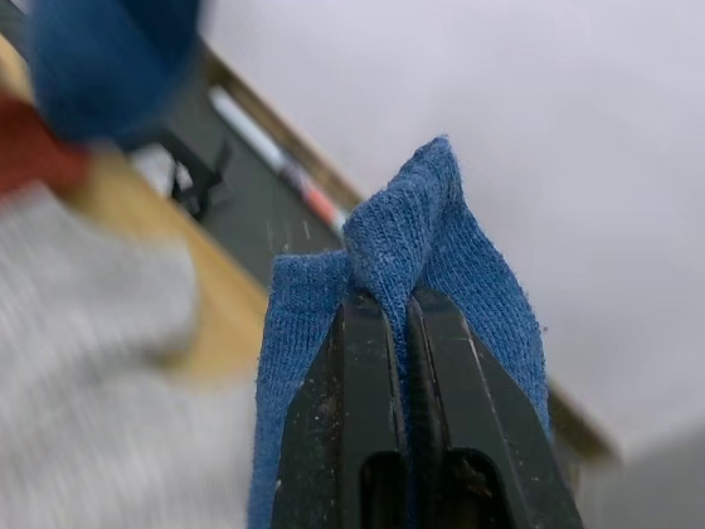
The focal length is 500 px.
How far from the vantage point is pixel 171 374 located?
20.0 centimetres

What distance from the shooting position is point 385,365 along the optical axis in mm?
71

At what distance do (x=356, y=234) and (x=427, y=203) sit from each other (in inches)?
0.75

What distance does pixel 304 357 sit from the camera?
0.111 m

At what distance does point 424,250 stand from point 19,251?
0.179 m

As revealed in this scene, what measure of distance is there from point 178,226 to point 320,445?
212mm

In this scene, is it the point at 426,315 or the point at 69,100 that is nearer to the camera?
the point at 426,315

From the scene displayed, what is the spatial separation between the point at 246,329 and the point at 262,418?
127 millimetres

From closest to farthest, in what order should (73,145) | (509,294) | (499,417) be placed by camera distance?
(499,417) → (509,294) → (73,145)

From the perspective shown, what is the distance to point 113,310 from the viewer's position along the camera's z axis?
0.660 feet

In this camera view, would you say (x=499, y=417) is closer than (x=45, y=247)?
Yes

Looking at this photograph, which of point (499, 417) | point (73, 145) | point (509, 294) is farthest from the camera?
point (73, 145)

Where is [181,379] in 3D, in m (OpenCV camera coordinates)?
(-0.069, 0.047, 0.201)

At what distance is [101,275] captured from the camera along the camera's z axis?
210mm

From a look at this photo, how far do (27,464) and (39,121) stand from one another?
0.157m

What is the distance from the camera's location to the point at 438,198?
4.58 inches

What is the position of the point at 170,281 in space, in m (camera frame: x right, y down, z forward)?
(-0.082, 0.007, 0.221)

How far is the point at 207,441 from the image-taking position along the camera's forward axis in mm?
186

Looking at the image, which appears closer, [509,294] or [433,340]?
[433,340]

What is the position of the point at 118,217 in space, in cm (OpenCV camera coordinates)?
(-11.4, -2.3, 23.8)

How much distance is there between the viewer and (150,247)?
0.761ft

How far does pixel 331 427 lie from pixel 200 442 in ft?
0.457

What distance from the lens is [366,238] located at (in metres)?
0.100
